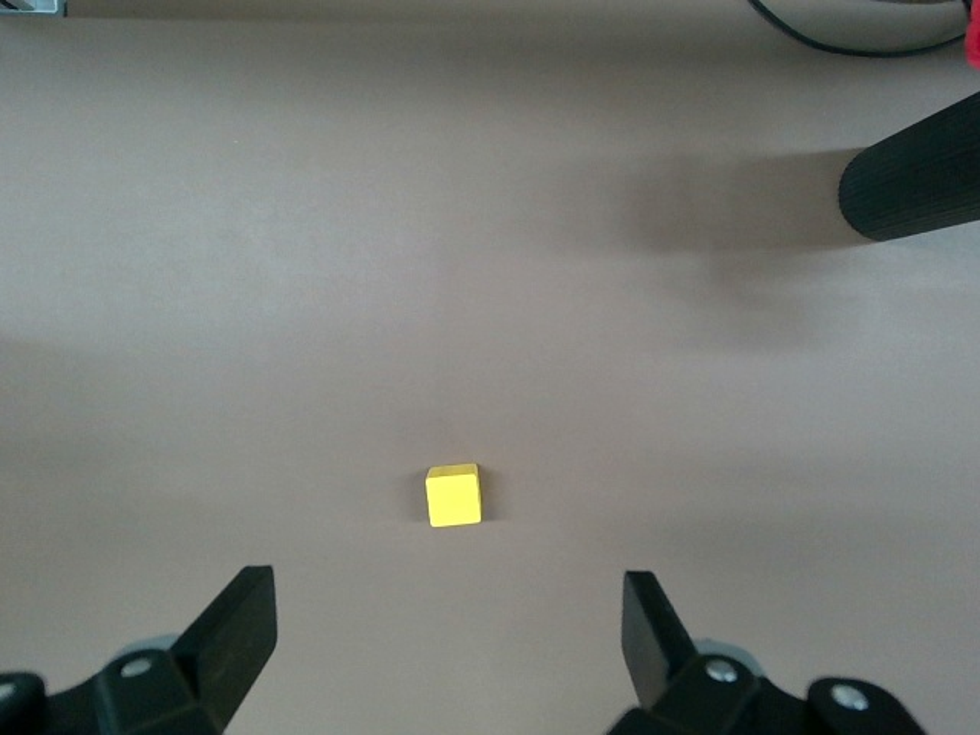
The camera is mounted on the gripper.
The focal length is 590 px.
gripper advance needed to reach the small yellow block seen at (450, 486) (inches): 16
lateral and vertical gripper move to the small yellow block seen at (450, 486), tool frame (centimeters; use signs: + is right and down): [-3, 10]
